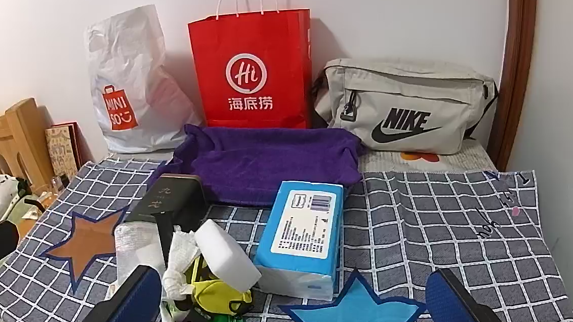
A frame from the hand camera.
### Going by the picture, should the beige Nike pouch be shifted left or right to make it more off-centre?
right

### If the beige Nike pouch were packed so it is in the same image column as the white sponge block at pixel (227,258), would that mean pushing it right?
no

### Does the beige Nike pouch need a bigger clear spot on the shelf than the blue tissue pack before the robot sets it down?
yes

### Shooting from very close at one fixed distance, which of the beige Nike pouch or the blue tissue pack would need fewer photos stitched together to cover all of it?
the blue tissue pack

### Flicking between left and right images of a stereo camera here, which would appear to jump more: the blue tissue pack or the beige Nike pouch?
the blue tissue pack

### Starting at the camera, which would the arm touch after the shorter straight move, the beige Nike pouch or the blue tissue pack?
the blue tissue pack

